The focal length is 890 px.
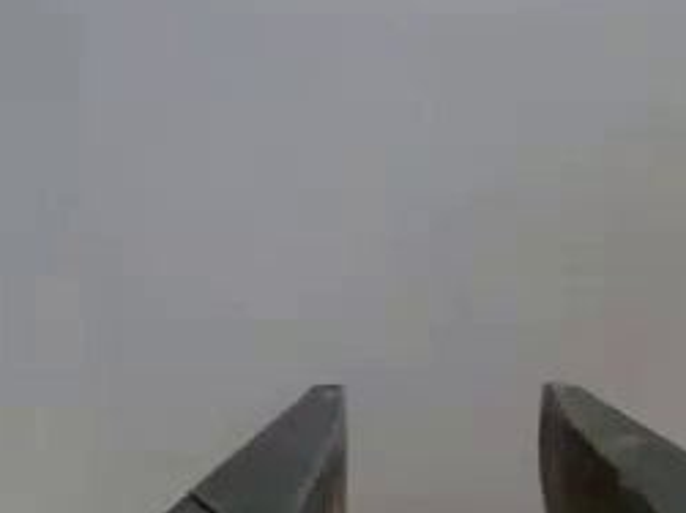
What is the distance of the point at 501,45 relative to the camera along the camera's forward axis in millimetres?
193

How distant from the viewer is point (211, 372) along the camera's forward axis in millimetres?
191

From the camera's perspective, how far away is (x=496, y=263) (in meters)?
0.189

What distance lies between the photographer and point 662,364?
0.605ft

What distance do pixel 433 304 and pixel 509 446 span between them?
3.4 centimetres

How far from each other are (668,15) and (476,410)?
0.309 feet

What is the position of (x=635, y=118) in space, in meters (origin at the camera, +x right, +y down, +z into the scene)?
(0.063, -0.029, 0.190)

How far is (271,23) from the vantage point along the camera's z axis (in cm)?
19.8

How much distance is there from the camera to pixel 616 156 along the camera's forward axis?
7.45 inches

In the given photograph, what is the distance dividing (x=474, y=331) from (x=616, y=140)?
0.167 ft

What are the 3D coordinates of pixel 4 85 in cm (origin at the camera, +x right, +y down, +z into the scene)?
(-7.4, -3.7, 20.1)

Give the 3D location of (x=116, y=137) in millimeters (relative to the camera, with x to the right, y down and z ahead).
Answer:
(-49, -26, 198)

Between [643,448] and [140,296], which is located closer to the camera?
[643,448]

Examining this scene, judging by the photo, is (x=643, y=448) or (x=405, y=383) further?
(x=405, y=383)

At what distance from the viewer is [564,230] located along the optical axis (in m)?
0.189

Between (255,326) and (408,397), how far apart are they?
36mm

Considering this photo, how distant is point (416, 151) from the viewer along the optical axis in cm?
19.3

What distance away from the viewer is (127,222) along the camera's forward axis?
19.6 centimetres

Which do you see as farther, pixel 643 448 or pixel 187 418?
pixel 187 418

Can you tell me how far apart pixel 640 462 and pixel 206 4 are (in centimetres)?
15.0

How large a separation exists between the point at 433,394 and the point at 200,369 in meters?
0.050
